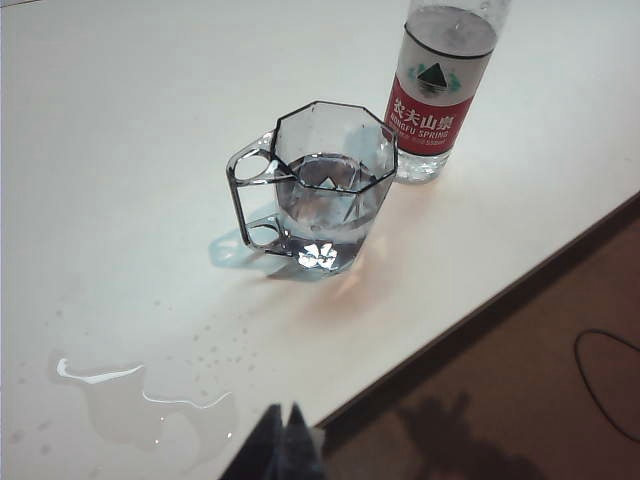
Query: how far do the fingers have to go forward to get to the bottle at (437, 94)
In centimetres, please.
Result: 28.3 centimetres
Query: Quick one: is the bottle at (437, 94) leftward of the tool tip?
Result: No
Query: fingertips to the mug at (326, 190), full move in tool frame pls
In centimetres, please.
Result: Right: 0.6 centimetres / down: 2.3 centimetres / forward: 18.2 centimetres
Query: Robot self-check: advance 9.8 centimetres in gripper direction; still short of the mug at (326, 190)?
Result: Yes
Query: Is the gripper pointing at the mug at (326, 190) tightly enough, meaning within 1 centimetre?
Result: No
